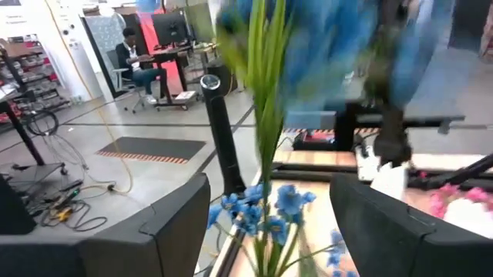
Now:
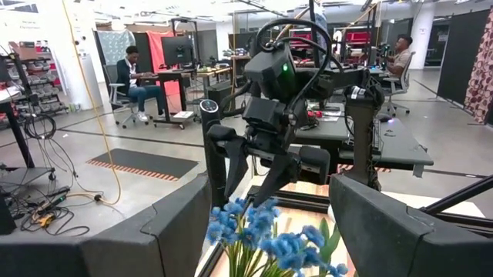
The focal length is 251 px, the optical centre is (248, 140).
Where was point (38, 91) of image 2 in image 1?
[37, 87]
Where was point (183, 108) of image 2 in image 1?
[184, 89]
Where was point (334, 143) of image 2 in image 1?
[351, 107]
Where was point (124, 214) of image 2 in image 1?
[139, 202]
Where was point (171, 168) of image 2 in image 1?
[180, 150]
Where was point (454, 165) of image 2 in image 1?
[473, 118]
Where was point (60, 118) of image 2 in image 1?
[63, 112]
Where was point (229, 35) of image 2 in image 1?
[222, 6]
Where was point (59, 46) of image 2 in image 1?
[48, 38]
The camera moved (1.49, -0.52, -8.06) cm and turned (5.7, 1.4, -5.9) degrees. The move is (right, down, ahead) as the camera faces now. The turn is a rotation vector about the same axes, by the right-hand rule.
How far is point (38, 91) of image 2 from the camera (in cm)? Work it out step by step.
In image 1: (37, 87)
Lens distortion: small
Corrected for the turn = (37, 87) rotated by (-5.7, -1.4, 5.9) degrees = (36, 90)
Parallax in x = 36 - 38 = -2 px, too small to triangulate
Depth ≈ 493.3 cm
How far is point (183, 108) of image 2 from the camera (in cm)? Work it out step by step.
In image 1: (184, 89)
Lens distortion: small
Corrected for the turn = (184, 89) rotated by (-5.7, -1.4, 5.9) degrees = (183, 108)
Parallax in x = 183 - 183 = 0 px, too small to triangulate
Depth ≈ 452.7 cm
